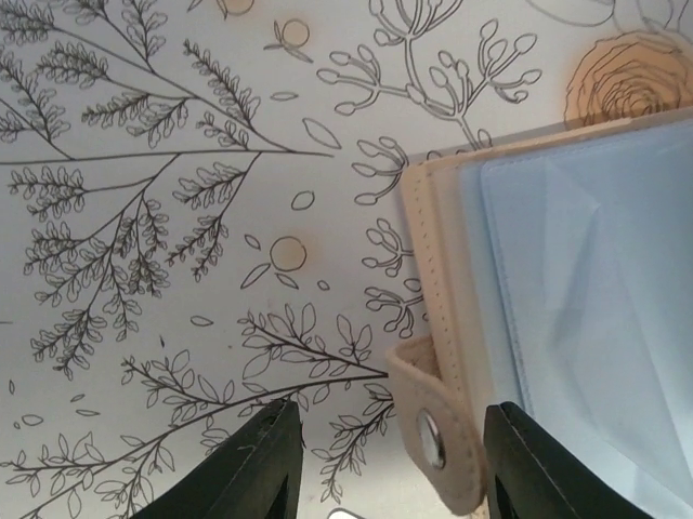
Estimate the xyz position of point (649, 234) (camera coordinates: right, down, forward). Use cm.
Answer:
(7.1, -0.6, 10.4)

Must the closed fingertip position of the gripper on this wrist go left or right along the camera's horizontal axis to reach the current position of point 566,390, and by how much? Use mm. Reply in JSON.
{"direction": "right", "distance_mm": 42}

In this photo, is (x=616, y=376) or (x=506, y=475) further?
(x=616, y=376)

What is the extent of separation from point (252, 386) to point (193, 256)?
1.42 inches

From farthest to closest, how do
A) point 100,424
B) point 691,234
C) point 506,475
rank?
point 100,424 → point 691,234 → point 506,475

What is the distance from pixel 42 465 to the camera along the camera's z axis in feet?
0.412

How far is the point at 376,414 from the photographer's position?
0.119 metres

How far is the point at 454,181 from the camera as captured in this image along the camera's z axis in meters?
0.109

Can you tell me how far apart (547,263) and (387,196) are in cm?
4.2

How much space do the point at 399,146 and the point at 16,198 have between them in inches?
3.81

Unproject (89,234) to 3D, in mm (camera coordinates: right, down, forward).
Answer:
(-64, -6, 123)

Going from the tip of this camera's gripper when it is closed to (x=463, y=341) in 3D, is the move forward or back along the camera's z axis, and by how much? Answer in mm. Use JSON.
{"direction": "forward", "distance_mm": 18}

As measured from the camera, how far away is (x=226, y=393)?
0.122 metres

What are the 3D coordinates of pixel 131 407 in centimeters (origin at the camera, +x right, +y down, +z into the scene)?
(-5.4, 3.8, 12.3)

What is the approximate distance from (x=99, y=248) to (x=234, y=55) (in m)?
0.059

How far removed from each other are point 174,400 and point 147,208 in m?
0.049

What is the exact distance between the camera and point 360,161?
0.385 feet

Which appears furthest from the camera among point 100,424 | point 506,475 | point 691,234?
point 100,424

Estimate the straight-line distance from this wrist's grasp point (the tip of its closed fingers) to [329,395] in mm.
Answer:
29

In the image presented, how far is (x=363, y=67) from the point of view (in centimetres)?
11.7

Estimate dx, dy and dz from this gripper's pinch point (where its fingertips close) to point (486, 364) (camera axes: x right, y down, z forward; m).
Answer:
(0.024, -0.009, 0.015)

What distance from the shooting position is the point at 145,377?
0.123m

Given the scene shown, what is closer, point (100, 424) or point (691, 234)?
point (691, 234)

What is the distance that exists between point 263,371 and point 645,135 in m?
0.109

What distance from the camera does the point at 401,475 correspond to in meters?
0.119

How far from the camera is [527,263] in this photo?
0.107 metres
